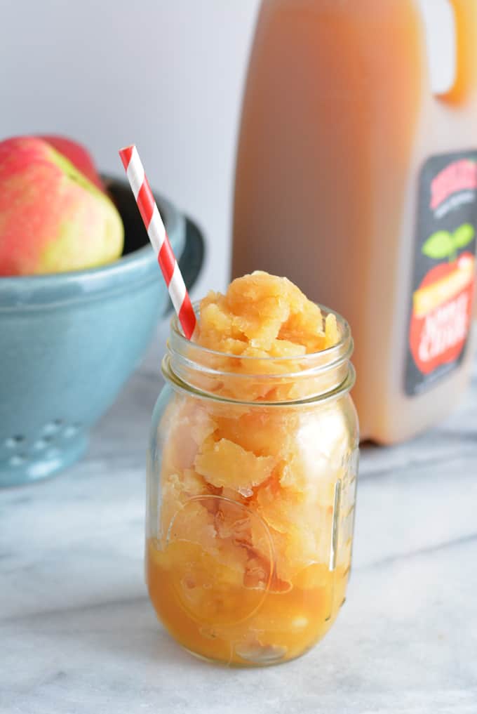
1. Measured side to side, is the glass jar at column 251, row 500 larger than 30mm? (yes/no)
Yes
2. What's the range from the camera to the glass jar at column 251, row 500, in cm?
The glass jar at column 251, row 500 sits about 55.7cm away.
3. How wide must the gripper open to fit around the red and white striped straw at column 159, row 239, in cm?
0.7cm, roughly.
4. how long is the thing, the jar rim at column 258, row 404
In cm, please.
I'd say 7.2cm.
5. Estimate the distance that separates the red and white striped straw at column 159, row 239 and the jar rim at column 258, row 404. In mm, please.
About 78mm.
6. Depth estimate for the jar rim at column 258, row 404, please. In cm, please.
Estimated at 55.3cm.
